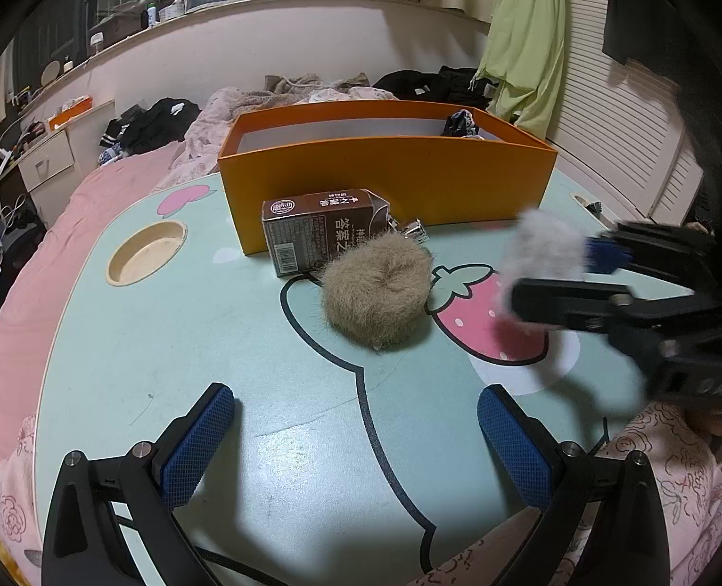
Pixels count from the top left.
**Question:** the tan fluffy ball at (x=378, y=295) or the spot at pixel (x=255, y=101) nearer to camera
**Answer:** the tan fluffy ball at (x=378, y=295)

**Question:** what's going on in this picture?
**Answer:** an open gripper faces a mint-green table with a tan fluffy ball, a small brown carton and a big orange box on it, while a second gripper comes in from the right and a messy bedroom sits behind.

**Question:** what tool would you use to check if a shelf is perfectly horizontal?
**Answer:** a spirit level

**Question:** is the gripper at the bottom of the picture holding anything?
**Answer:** no, its two blue-padded jaws are open and empty.

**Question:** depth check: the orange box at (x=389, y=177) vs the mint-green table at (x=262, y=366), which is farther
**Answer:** the orange box

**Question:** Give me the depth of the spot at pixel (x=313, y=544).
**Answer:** about 7 cm

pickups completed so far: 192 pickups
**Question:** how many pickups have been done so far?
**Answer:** 192 pickups

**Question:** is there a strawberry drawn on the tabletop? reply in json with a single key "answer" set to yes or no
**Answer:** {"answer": "yes"}

